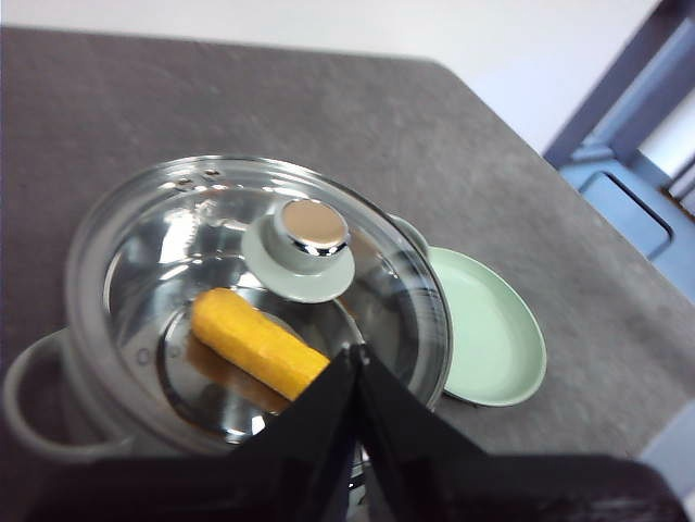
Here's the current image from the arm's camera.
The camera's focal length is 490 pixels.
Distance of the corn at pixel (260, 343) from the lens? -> In this image, the depth of the corn at pixel (260, 343) is roughly 13.3 inches.
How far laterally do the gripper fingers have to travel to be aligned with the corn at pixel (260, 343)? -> The side offset from the fingertips to the corn at pixel (260, 343) works out to 2.6 inches left.
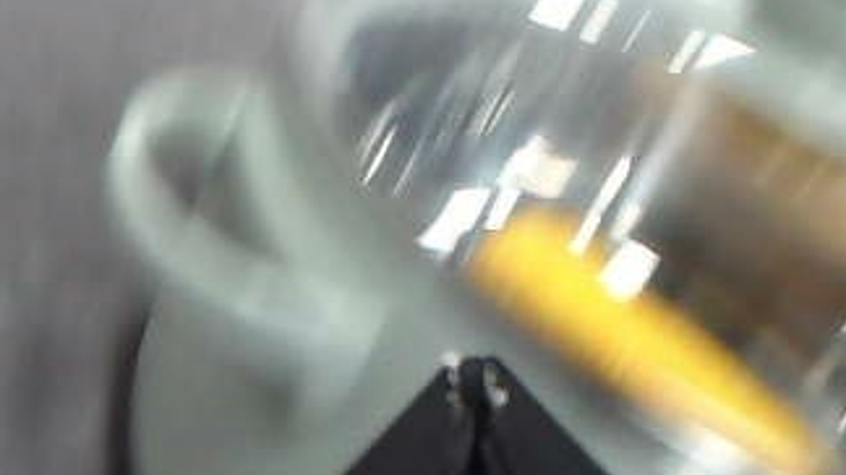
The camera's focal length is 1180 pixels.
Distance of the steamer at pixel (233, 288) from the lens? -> In this image, the depth of the steamer at pixel (233, 288) is roughly 8.2 inches.
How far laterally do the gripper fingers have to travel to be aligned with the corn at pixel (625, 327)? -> The side offset from the fingertips to the corn at pixel (625, 327) works out to 1.6 inches right.
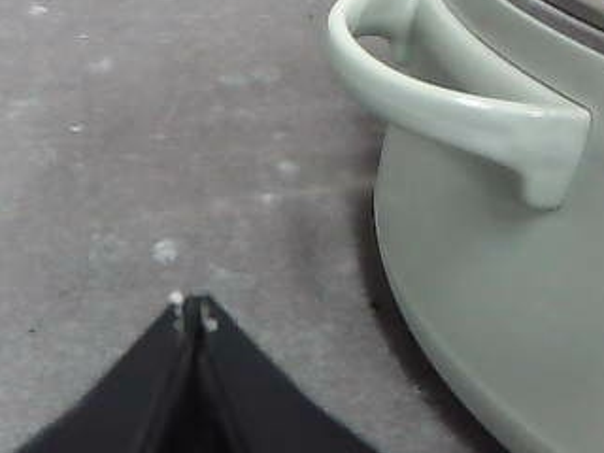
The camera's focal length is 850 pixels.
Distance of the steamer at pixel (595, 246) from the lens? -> In this image, the depth of the steamer at pixel (595, 246) is roughly 7.2 inches.
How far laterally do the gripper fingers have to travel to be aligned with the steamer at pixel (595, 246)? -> The side offset from the fingertips to the steamer at pixel (595, 246) works out to 3.4 inches right.
